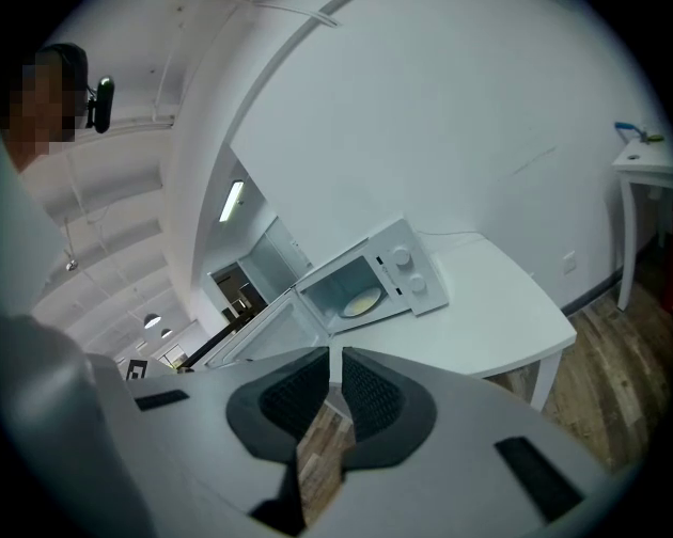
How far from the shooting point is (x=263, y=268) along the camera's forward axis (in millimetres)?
4306

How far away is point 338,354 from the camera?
1.611 ft

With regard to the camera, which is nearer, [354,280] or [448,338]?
[448,338]

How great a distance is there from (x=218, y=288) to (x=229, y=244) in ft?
3.937

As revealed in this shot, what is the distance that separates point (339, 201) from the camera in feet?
2.524

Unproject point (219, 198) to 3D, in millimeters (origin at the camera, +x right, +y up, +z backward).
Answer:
(-1186, 726, -1354)

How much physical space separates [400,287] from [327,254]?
2.003 ft

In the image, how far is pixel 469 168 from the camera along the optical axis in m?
0.466

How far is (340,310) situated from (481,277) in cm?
50.1

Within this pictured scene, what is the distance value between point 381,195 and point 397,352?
0.620 meters

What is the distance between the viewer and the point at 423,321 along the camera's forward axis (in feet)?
1.252

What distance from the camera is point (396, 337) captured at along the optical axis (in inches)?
15.72

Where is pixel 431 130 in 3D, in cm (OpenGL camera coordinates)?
(37.0, 54.0, -46.4)

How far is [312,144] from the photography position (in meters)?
0.683

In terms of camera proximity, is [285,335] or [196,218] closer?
[285,335]

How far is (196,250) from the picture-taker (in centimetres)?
184.7

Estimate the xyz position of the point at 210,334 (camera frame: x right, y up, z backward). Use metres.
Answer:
(-4.356, -2.286, -4.544)

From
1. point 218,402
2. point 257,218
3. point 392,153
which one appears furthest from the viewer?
point 257,218

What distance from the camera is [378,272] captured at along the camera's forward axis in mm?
428

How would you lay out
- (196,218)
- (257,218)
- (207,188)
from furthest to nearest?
(257,218) → (196,218) → (207,188)

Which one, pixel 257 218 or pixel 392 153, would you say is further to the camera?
pixel 257 218

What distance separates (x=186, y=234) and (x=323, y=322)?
95.00 inches

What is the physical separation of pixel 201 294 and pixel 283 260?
2.315 metres
